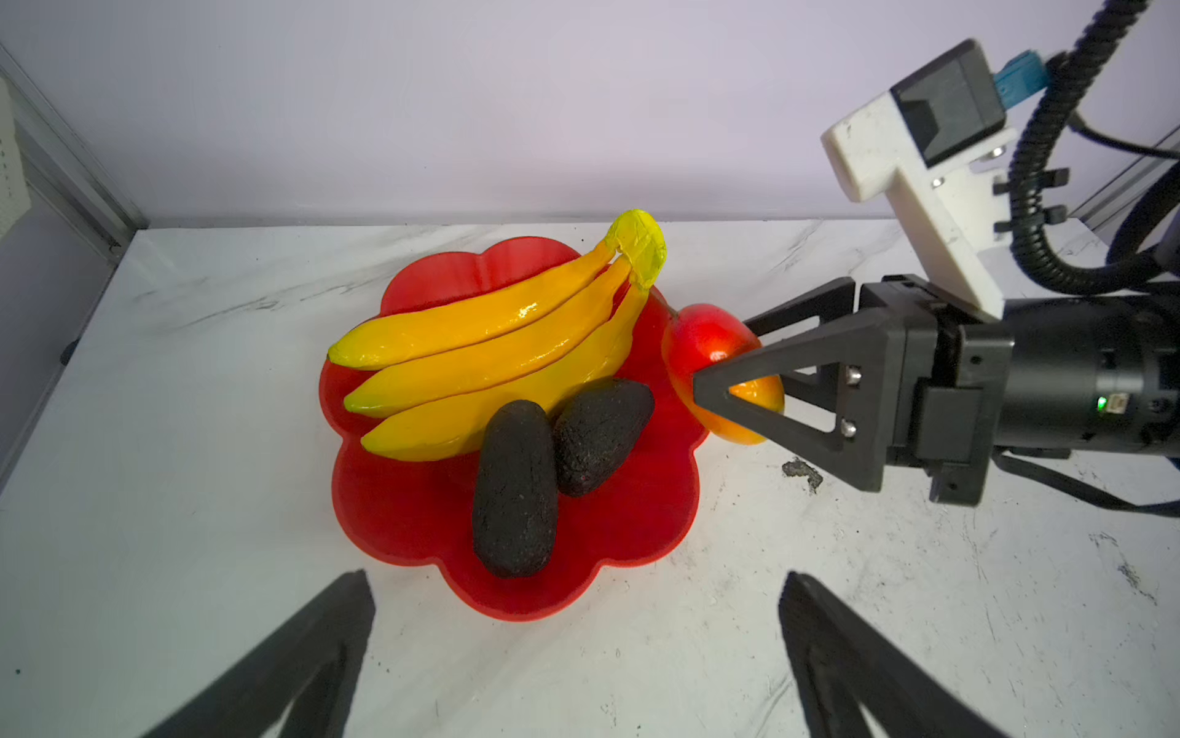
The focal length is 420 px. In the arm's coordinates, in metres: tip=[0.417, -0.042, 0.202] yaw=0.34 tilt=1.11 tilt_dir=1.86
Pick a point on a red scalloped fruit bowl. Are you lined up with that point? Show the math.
Red scalloped fruit bowl: pixel (403, 505)
Going straight down, the gripper lands at: (540, 658)
Gap right in the picture ≈ -0.085 m
Gap up in the picture ≈ 0.067 m
Picture right, in the arm's axes = (cos(yaw), sin(yaw)) = (cos(0.34), sin(0.34)) = (0.943, 0.333)
Picture up, in the arm's axes = (-sin(yaw), cos(yaw)) = (-0.333, 0.943)
Move = gap right × picture right + gap up × picture up = -0.085 × (0.943, 0.333) + 0.067 × (-0.333, 0.943) = (-0.102, 0.035) m
Goal = tip + move = (0.417, -0.042) + (-0.102, 0.035) = (0.315, -0.007) m
Length of the move = √((-0.102)² + 0.035²) = 0.108 m
Lined up (within 0.02 m)? 0.108 ≥ 0.02, so no
